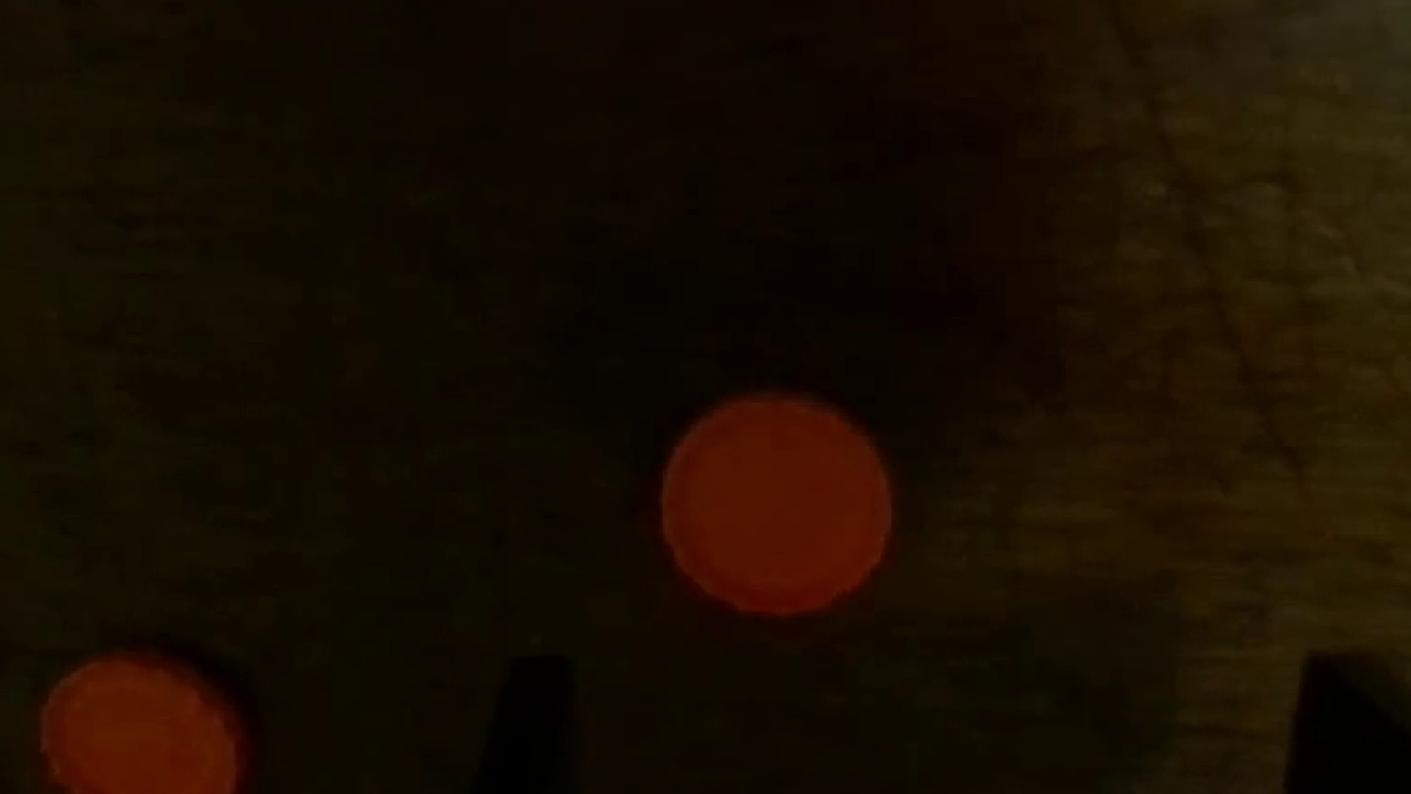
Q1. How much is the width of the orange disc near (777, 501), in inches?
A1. 1.2 in.

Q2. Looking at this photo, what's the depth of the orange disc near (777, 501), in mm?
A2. 183 mm.

